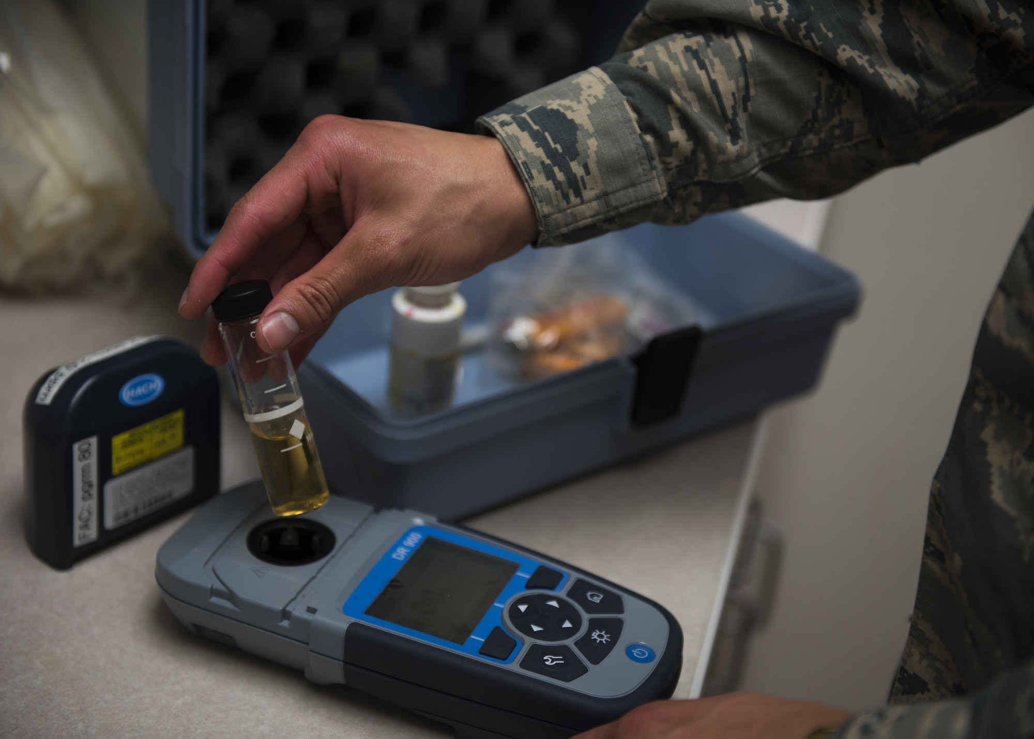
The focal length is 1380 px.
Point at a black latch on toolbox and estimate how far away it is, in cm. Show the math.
Pixel: (664, 375)
Edge pixels: (641, 425), (688, 326)
Apparent size = √((688 - 641)² + (425 - 326)²) = 110 px
True size ≈ 5.8 cm
Distance from the camera = focal length × true size / apparent size = 1380 × 5.8 / 110 = 72.8 cm
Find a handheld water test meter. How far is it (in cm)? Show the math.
Pixel: (421, 615)
Edge pixels: (160, 553), (677, 677)
Apparent size = √((677 - 160)² + (677 - 553)²) = 532 px
True size ≈ 22.7 cm
Distance from the camera = focal length × true size / apparent size = 1380 × 22.7 / 532 = 58.9 cm
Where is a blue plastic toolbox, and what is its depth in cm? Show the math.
Pixel: (593, 400)
Edge pixels: (320, 453), (858, 292)
Apparent size = √((858 - 320)² + (453 - 292)²) = 562 px
True size ≈ 30.1 cm
Distance from the camera = focal length × true size / apparent size = 1380 × 30.1 / 562 = 73.9 cm
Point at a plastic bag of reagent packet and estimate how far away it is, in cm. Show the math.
Pixel: (577, 307)
Edge pixels: (490, 326), (684, 295)
Apparent size = √((684 - 490)² + (326 - 295)²) = 196 px
True size ≈ 12.1 cm
Distance from the camera = focal length × true size / apparent size = 1380 × 12.1 / 196 = 85.2 cm
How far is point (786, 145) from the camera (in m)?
0.641
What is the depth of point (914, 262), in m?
1.023
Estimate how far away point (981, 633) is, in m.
0.533
